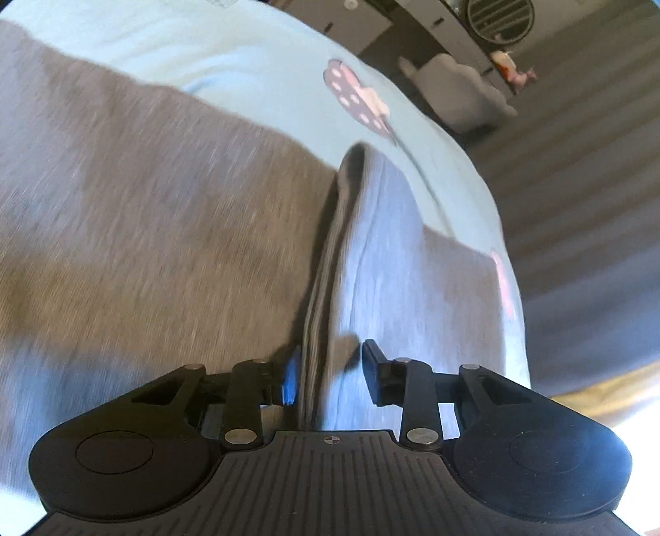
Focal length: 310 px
**Check whether the distance from the camera to pixel column 308, row 78 is below 140 millimeters.**
Nope

**need distance pixel column 308, row 78 to the light-blue bed at column 255, row 62**
Around 74 millimeters

**How far off is pixel column 469, row 211 from pixel column 480, row 104?**
Around 917 millimeters

**From this vantage point, how far off is the light-blue bed at column 255, row 62?**
Around 252 millimeters

**the camera and pixel column 480, row 104 more than 2000 millimeters apart?**
Nope

**What's the camera depth reading for pixel column 469, row 211?**
Around 485 millimeters

**camera to pixel column 497, row 84 distance pls**
Around 1200 millimeters

